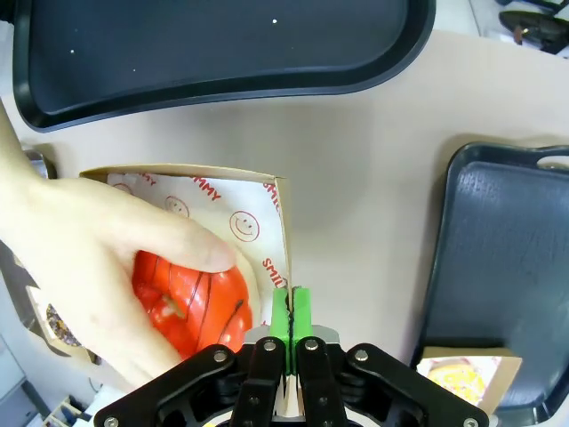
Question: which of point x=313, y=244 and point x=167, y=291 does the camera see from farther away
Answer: My answer is point x=313, y=244.

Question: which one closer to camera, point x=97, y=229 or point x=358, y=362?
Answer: Point x=358, y=362 is closer.

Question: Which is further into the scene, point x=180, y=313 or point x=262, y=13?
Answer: That would be point x=262, y=13.

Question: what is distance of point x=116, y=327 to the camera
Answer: The depth is 0.143m.

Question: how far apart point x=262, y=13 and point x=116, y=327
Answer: About 0.275m apart.

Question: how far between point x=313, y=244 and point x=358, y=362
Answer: About 0.230m apart.

